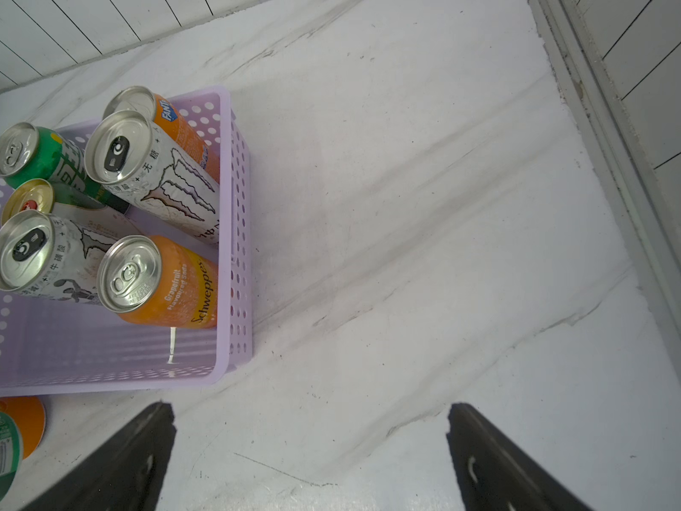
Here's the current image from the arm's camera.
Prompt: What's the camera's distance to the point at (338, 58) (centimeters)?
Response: 36.3 centimetres from the camera.

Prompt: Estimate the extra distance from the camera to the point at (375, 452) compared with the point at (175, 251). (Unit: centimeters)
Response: That's about 4.2 centimetres.

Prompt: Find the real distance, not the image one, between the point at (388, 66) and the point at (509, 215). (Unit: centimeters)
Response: Best guess: 21.1 centimetres.

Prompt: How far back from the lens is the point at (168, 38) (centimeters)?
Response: Depth: 42.3 centimetres.

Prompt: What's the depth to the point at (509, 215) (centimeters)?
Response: Somewhere near 29.0 centimetres.

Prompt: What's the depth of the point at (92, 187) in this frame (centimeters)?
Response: 28.0 centimetres or so.

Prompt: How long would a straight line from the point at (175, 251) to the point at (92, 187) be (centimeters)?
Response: About 16.9 centimetres.

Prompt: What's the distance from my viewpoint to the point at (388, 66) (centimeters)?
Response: About 34.9 centimetres from the camera.

